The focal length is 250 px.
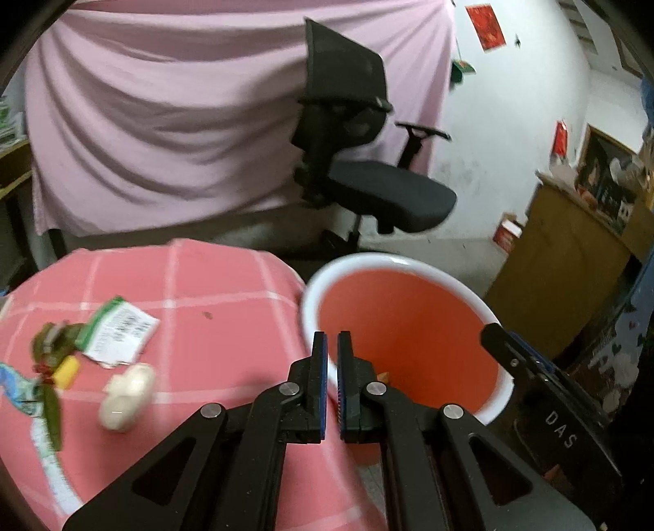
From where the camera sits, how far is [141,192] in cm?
69.2

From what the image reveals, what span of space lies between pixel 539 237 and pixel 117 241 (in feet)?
5.224

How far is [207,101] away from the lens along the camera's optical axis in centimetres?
61.3

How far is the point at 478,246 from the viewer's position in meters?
1.753

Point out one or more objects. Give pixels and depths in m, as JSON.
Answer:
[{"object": "pink checked cloth", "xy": [184, 294], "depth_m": 0.228}]

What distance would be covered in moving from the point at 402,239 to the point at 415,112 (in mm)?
774

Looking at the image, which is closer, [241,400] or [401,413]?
[401,413]

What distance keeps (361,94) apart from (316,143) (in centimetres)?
38.2

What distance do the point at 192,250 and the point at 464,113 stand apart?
1.498 metres

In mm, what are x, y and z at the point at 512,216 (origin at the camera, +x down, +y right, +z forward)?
(-575, 1773, 1892)

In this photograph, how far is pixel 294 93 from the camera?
718mm

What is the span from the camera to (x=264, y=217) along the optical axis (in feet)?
3.516

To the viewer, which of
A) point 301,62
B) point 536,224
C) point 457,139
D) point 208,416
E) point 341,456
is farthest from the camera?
point 457,139

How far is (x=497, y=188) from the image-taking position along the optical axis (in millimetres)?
1549

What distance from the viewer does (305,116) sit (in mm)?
560

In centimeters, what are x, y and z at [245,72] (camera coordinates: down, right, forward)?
(-69.8, -28.3, 61.0)

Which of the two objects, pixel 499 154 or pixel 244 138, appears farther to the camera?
pixel 499 154

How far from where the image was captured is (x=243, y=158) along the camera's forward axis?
0.813 meters
